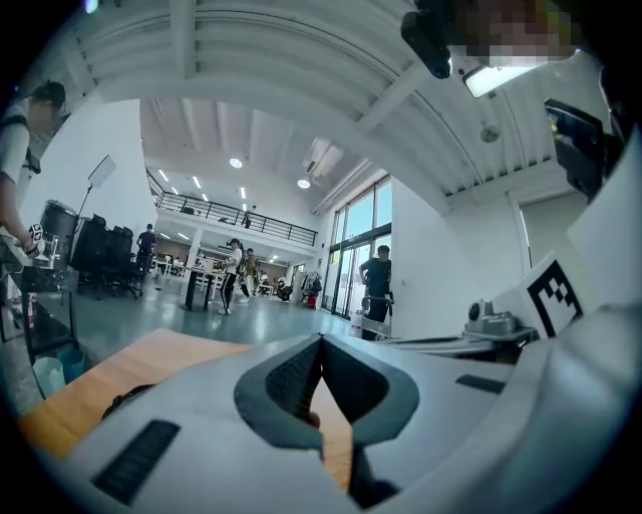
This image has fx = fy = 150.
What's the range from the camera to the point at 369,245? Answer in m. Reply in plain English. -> 4.50 m from the camera.
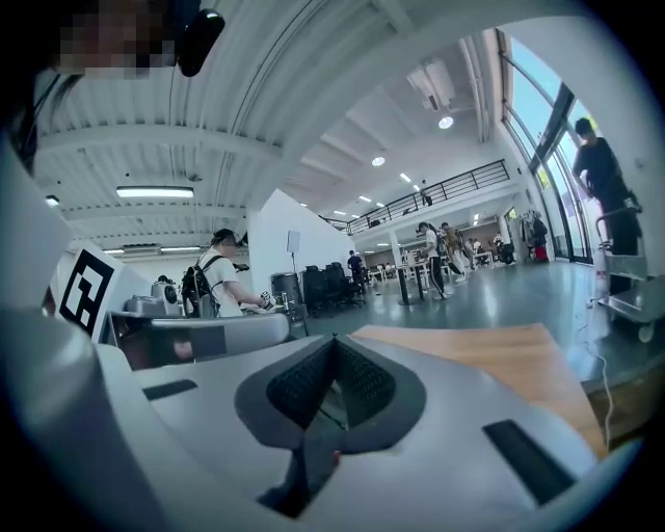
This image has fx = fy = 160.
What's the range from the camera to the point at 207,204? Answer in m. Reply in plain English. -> 2.61 m from the camera.
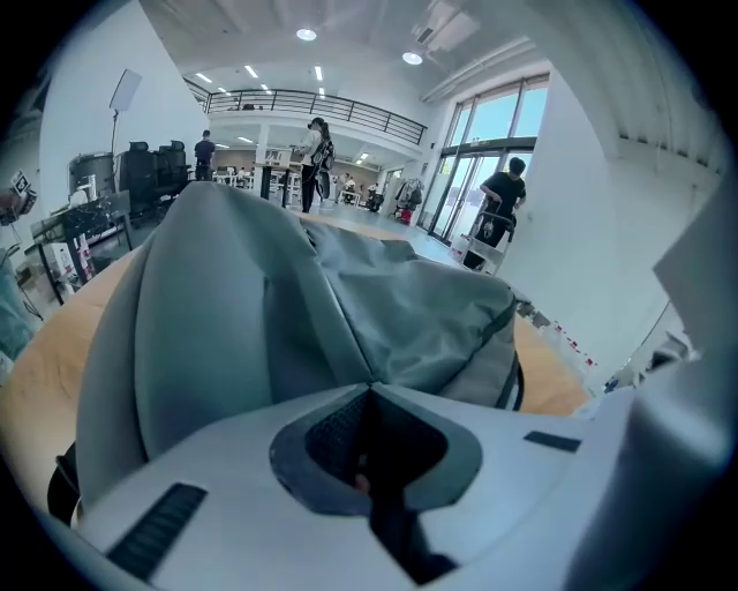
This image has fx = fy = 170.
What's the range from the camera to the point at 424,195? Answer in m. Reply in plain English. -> 5.02 m from the camera.
